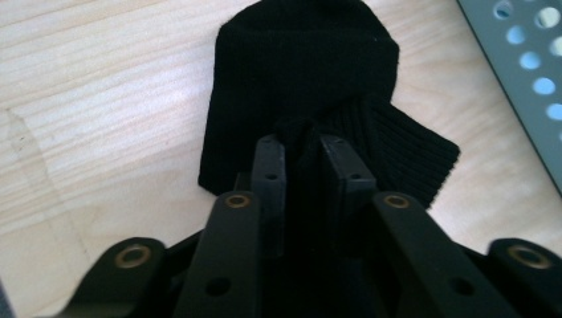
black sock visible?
yes

